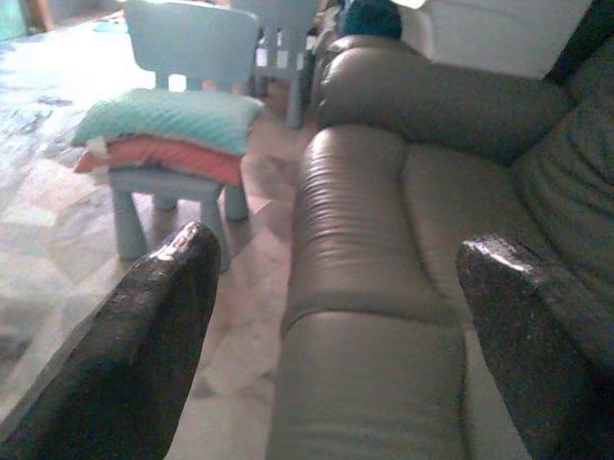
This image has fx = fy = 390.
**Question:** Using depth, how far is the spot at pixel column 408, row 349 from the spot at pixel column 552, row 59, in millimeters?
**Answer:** ~899 mm

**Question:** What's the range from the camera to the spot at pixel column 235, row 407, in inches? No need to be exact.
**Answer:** ~35 in

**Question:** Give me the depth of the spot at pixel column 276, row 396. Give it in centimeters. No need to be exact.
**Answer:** ~56 cm

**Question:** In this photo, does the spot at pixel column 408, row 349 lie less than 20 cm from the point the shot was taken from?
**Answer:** No

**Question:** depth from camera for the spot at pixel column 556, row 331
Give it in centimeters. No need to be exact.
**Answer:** ~7 cm

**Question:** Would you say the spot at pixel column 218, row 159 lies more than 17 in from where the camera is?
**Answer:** Yes

